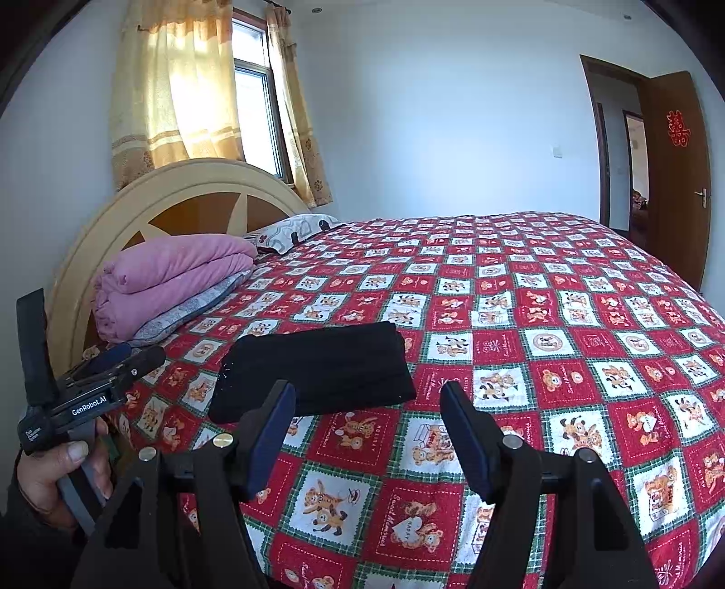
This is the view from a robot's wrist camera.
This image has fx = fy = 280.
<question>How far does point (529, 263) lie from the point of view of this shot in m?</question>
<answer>0.68 meters.</answer>
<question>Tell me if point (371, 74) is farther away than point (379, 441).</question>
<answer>Yes.</answer>
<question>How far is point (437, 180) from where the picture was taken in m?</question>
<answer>2.14 meters.</answer>
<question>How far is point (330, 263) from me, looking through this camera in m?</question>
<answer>0.94 meters.</answer>
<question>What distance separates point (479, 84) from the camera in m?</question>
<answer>1.59 meters.</answer>
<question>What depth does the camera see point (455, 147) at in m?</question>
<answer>1.96 meters.</answer>
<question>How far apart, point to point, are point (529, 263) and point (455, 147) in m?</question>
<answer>1.81 meters.</answer>
